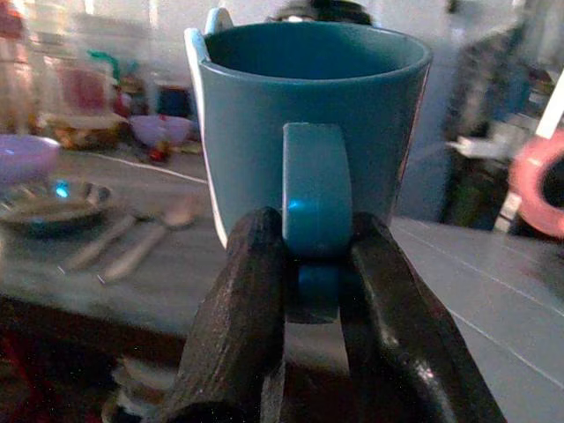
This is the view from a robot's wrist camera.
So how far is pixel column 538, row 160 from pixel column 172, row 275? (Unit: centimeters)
~50.2 centimeters

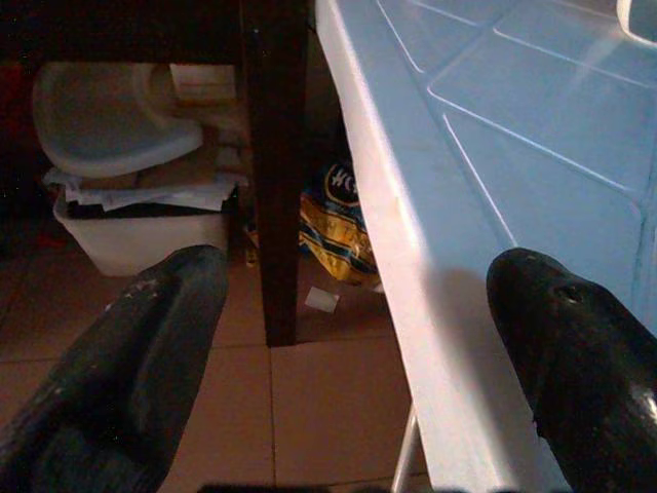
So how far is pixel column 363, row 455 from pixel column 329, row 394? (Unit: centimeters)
~12.5 centimeters

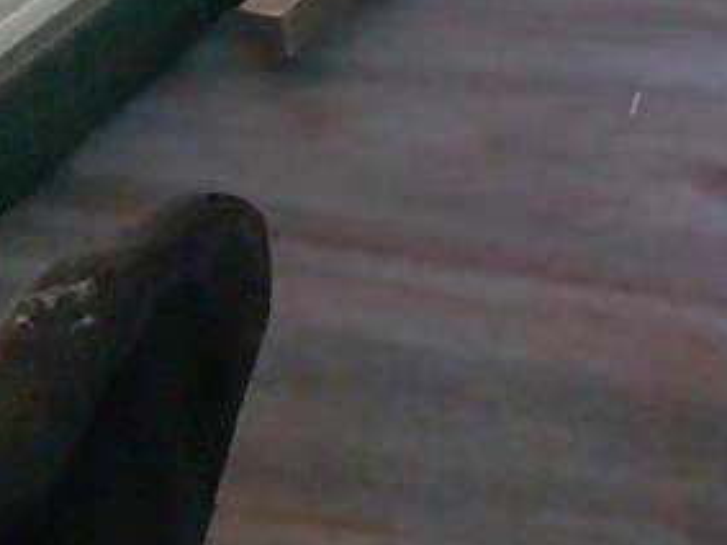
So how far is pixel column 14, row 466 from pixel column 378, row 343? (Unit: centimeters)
~12.3 centimeters

